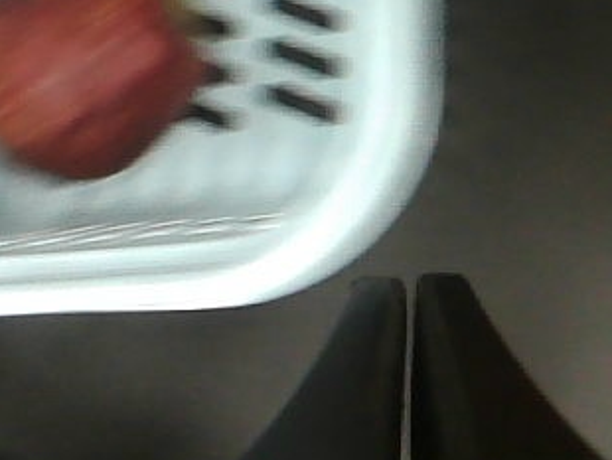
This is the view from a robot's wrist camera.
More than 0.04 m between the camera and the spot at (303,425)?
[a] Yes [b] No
a
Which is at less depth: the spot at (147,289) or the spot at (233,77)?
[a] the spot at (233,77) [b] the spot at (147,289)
b
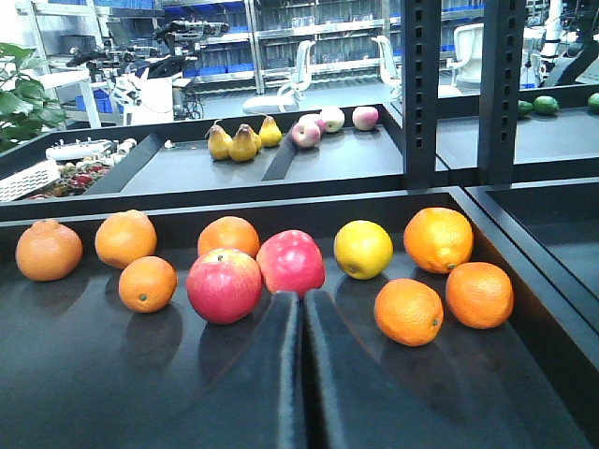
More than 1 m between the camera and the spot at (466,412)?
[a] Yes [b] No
b
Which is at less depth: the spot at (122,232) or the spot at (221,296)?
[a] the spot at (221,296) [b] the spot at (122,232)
a
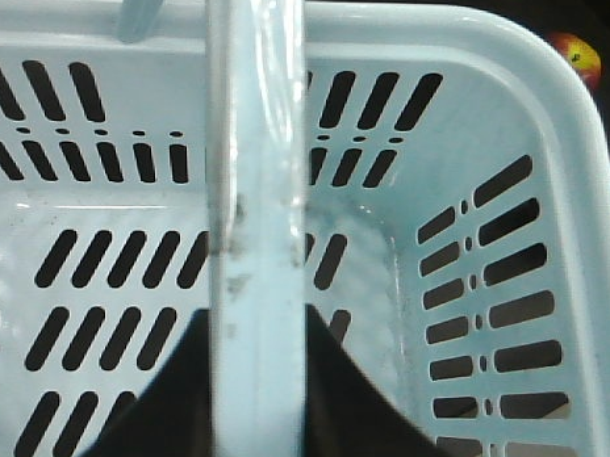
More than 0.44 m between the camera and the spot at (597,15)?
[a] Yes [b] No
a
